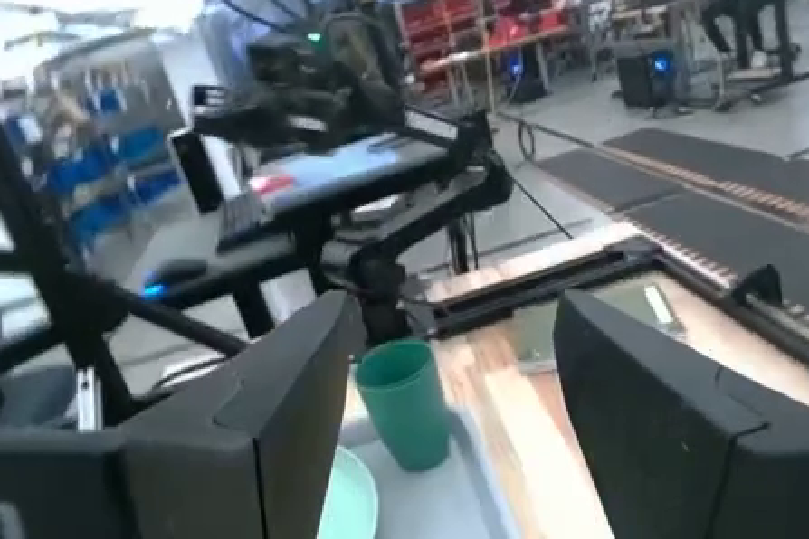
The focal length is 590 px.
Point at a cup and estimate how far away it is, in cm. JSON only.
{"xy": [404, 360], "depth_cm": 58.9}
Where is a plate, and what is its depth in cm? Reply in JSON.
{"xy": [352, 474], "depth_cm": 55.0}
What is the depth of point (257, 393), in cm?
6.7
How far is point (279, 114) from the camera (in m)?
0.594
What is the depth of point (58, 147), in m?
3.128
